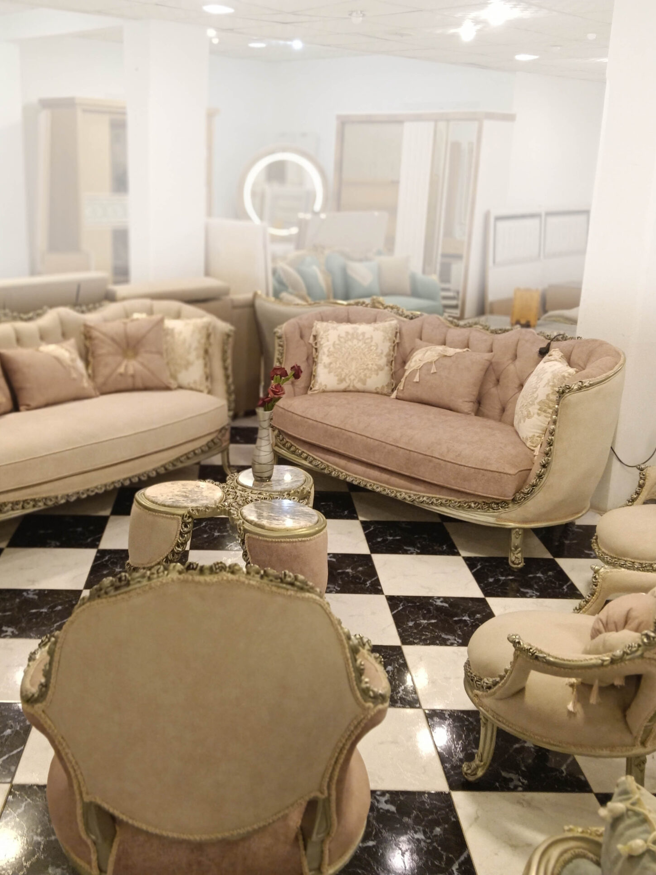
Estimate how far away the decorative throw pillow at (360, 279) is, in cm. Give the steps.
Opposite edges: (362, 261), (362, 297)
True size ≈ 36.1 cm
Size in pixels = 297 - 261 = 36 px
Focal length ≈ 910 px
Depth = focal length × true size / size in pixels = 910 × 36.1 / 36 = 912.5 cm
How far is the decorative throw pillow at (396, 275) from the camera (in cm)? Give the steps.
Opposite edges: (394, 256), (394, 294)
True size ≈ 37.2 cm
Size in pixels = 294 - 256 = 38 px
Depth = focal length × true size / size in pixels = 910 × 37.2 / 38 = 890.8 cm
